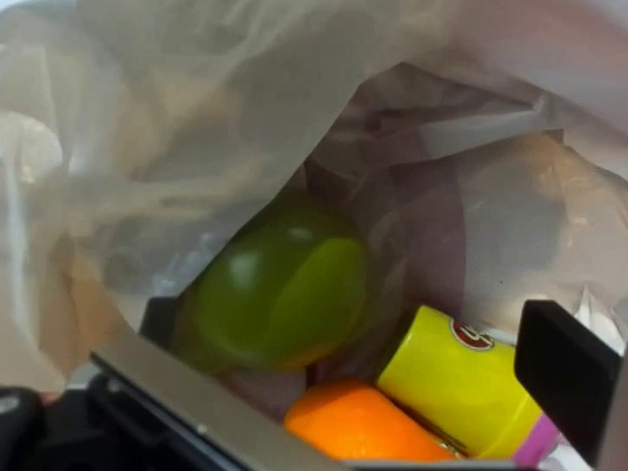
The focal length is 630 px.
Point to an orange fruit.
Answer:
(357, 423)

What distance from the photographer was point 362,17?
6.32 inches

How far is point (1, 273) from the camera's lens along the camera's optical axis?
7.45 inches

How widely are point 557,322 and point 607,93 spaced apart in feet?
0.21

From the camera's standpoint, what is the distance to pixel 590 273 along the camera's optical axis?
0.25 meters

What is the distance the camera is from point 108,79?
15.6cm

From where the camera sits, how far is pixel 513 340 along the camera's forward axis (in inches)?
10.35

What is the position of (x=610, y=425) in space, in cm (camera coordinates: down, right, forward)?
(2.8, 4.4, 10.1)

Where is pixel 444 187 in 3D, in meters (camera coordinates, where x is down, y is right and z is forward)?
(-0.018, 0.047, 0.242)

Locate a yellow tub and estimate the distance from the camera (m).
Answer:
(444,380), 0.236 m

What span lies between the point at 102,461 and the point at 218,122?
0.09 metres

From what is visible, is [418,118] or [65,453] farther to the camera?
[418,118]

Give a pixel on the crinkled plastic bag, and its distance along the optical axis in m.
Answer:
(212,92), 0.161 m

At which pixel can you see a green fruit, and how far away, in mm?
[280,299], 202 mm

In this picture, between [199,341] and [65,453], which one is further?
[199,341]

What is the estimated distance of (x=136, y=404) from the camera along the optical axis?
10.2cm

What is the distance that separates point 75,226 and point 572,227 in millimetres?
175

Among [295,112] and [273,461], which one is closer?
[273,461]

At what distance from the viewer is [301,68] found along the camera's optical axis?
0.545ft

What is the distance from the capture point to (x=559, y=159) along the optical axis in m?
0.23

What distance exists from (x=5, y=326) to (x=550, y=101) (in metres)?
0.18
